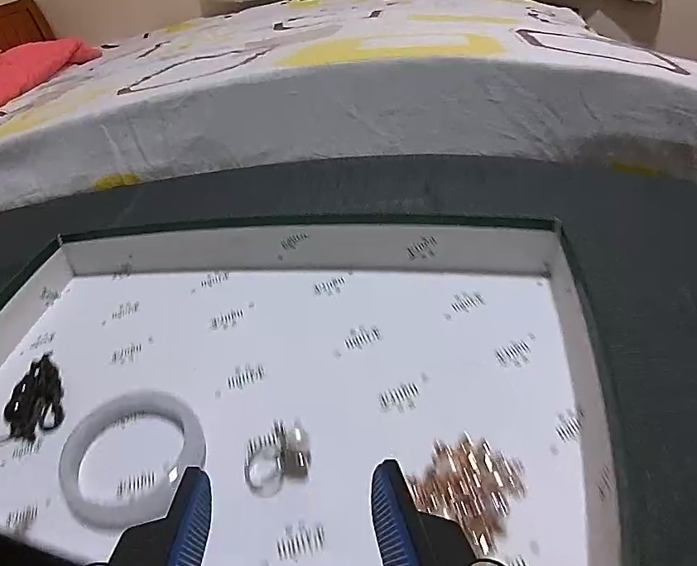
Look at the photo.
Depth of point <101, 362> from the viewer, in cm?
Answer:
I'd say 25.3 centimetres.
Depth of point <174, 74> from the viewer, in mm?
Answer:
I'd estimate 681 millimetres.
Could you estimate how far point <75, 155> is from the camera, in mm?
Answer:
Approximately 562 millimetres.
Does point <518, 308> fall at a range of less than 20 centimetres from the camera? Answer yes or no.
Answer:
no
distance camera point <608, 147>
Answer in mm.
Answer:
Around 444 millimetres.
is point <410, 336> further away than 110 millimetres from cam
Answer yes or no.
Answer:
yes
